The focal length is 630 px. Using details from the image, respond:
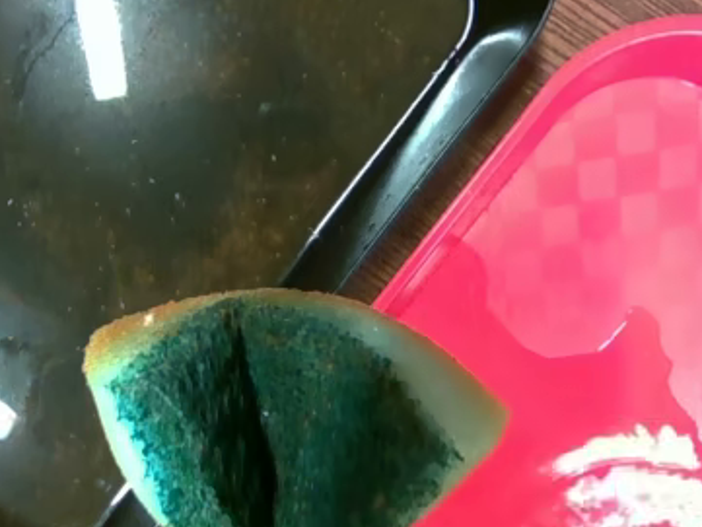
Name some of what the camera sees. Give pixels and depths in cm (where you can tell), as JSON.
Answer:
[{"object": "green sponge", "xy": [282, 432], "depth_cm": 6.9}, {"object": "black pan", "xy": [39, 179], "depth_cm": 19.0}, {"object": "clear liquid", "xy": [642, 502]}, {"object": "red tray", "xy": [662, 179], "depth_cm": 20.9}]

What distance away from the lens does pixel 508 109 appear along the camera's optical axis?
20.2 centimetres

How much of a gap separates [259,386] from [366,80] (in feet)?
0.470

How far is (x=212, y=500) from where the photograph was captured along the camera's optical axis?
0.215 feet

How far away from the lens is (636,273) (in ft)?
0.702

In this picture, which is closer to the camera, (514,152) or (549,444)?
(514,152)

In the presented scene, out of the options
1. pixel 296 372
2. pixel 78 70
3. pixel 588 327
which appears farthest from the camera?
pixel 588 327

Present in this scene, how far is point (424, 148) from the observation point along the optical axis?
179 mm

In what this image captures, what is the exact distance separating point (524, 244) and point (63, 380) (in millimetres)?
158

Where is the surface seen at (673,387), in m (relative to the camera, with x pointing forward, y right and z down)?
(0.222, 0.107, 0.042)

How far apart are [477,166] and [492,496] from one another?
0.375 feet

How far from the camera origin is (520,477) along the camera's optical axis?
224mm

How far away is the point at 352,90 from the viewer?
19.6 cm

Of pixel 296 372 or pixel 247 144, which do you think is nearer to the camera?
pixel 296 372

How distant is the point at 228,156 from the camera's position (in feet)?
0.641

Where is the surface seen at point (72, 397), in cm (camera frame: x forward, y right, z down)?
(20.4, -9.5, 4.6)

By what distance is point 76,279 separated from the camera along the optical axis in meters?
0.197
